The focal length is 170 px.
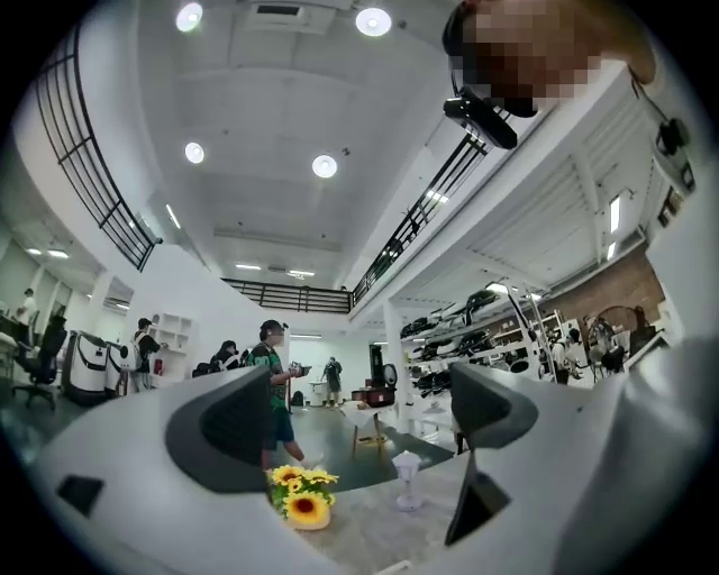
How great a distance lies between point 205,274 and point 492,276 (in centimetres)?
612.3

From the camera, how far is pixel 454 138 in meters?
2.313

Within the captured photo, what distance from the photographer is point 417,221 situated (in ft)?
11.032

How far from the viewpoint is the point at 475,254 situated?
8.311 feet

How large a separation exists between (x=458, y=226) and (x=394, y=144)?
3.030 metres

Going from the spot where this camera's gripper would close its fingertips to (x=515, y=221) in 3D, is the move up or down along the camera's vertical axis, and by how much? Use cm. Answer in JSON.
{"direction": "up", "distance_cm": 97.4}

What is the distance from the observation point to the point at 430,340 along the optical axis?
8.066 feet

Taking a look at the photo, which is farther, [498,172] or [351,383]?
[351,383]

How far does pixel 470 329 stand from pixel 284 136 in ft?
16.931

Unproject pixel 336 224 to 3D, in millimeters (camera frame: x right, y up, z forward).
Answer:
(-920, 2103, 5481)

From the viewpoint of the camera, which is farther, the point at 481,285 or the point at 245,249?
the point at 245,249

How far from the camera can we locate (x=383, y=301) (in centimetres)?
353.4

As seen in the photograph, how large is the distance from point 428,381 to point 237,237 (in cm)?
702.4

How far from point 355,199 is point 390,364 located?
4.519m

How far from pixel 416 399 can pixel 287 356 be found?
2.515 metres

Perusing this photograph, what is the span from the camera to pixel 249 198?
417.1 centimetres

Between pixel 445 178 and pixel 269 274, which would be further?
pixel 269 274

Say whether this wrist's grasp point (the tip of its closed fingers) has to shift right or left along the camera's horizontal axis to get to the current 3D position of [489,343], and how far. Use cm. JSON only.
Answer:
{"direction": "right", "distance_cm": 138.7}

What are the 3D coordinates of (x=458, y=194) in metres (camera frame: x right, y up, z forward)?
(1.089, 1.055, 1.669)

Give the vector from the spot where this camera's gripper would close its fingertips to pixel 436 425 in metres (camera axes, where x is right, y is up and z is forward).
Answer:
(0.963, -1.808, 1.697)

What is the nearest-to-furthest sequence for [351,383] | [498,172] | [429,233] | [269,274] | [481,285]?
[498,172] < [429,233] < [481,285] < [351,383] < [269,274]

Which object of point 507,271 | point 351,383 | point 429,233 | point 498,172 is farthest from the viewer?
point 351,383

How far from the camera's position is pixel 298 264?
626.5cm

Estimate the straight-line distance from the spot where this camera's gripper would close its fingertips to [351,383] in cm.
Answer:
584.1

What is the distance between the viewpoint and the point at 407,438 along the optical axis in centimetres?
213.7

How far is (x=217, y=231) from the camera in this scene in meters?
4.976

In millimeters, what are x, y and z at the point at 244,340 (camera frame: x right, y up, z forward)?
(-2280, -1039, 2782)
